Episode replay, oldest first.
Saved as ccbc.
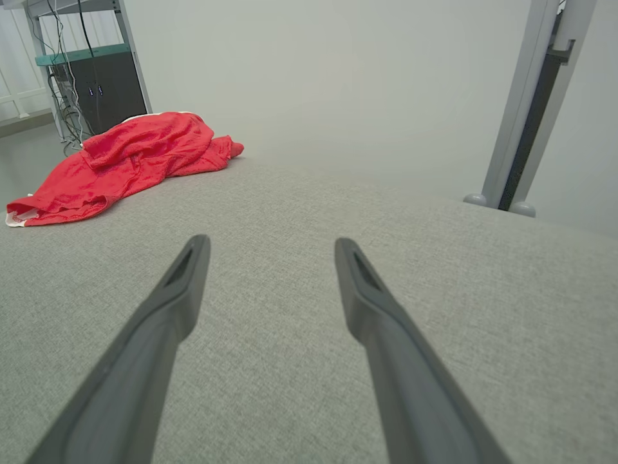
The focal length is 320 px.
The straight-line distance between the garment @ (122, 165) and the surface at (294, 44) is 45.7 centimetres.
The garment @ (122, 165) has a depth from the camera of 41.3 centimetres.
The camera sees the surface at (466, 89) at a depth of 55.1 centimetres.
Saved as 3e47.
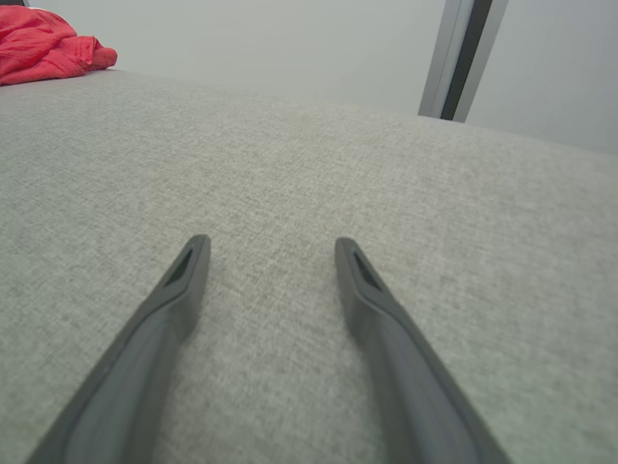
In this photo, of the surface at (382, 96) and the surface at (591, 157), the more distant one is the surface at (382, 96).
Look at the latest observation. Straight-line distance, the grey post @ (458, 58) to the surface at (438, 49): 3.2 centimetres.
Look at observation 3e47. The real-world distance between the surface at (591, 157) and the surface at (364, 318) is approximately 18.9 centimetres.
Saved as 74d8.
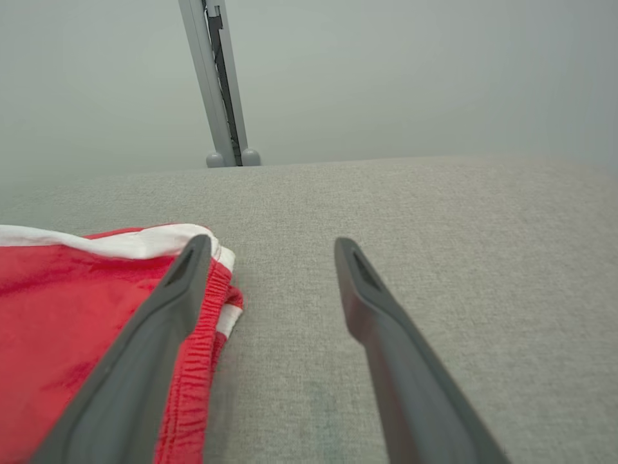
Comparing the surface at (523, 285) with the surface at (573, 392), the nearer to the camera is the surface at (573, 392).
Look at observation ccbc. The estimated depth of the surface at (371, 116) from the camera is 65.2 centimetres.
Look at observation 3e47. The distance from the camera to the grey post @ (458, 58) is 46.3 centimetres.
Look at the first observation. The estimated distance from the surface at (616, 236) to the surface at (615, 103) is 21.4 centimetres.
